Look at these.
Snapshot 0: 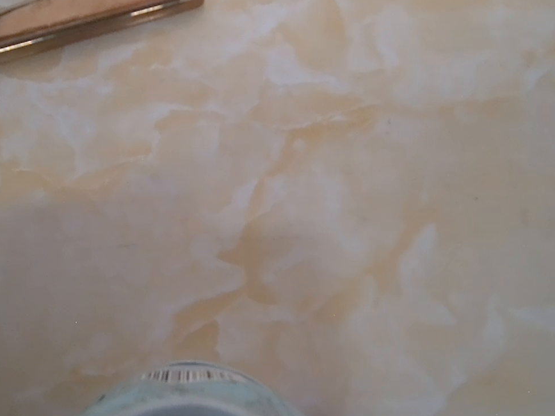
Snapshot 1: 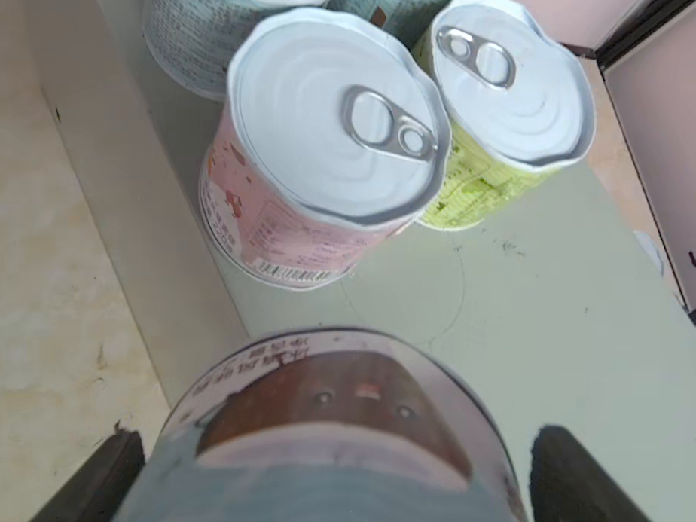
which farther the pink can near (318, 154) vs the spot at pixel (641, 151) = The spot at pixel (641, 151)
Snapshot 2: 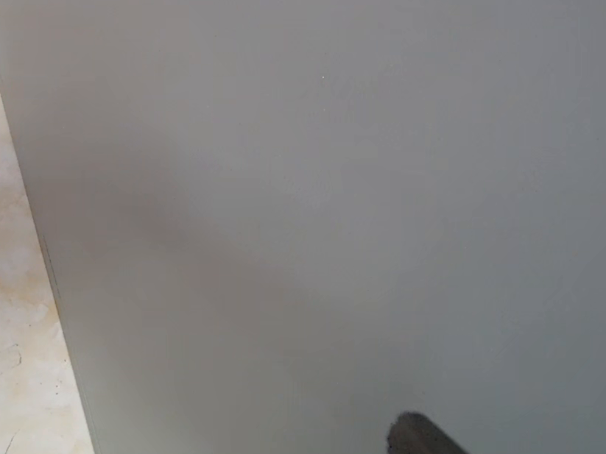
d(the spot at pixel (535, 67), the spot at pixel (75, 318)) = 10.7 inches
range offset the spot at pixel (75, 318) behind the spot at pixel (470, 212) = 6.8 inches
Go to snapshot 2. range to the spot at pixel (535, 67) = 4.1 inches
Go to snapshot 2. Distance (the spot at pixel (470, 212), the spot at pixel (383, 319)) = 1.4 inches
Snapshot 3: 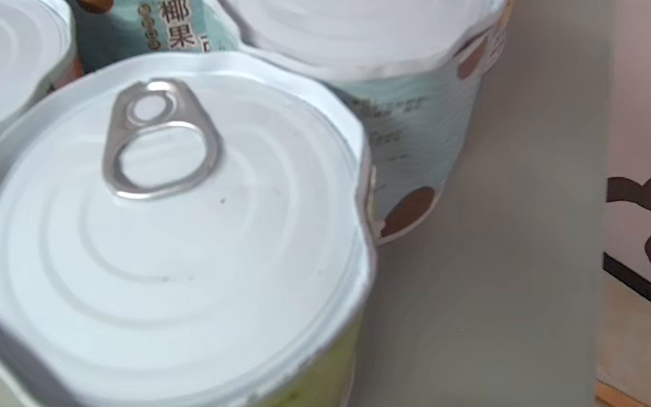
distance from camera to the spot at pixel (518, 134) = 7.1 inches
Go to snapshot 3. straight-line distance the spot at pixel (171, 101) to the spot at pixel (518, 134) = 5.0 inches
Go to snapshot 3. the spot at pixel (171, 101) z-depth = 3.9 inches
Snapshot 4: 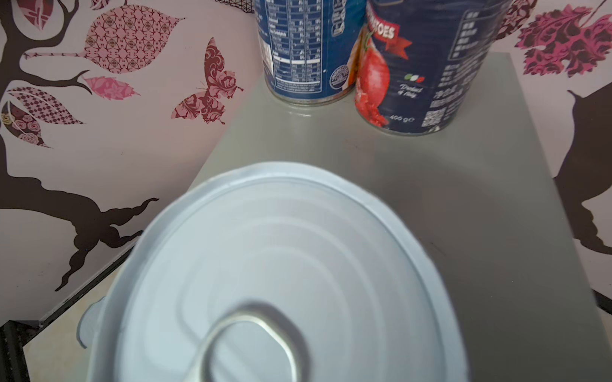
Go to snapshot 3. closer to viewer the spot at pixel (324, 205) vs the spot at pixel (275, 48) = The spot at pixel (324, 205)
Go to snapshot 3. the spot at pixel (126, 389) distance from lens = 2.6 inches
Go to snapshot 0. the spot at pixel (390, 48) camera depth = 5.5 inches
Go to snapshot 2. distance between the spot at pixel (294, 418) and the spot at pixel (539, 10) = 4.8 inches
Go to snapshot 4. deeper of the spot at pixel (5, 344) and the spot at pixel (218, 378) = The spot at pixel (5, 344)
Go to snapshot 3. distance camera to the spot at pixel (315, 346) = 2.7 inches
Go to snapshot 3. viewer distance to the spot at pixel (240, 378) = 2.6 inches
